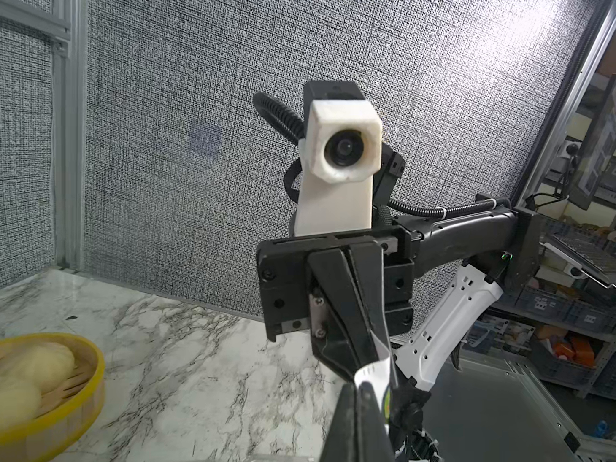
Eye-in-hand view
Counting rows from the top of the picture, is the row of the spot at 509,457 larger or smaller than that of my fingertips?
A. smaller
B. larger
B
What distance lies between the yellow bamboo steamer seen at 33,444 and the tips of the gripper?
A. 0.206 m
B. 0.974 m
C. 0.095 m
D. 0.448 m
D
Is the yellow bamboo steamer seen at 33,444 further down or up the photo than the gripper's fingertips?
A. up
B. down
B
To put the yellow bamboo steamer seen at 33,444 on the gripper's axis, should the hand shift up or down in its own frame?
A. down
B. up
A
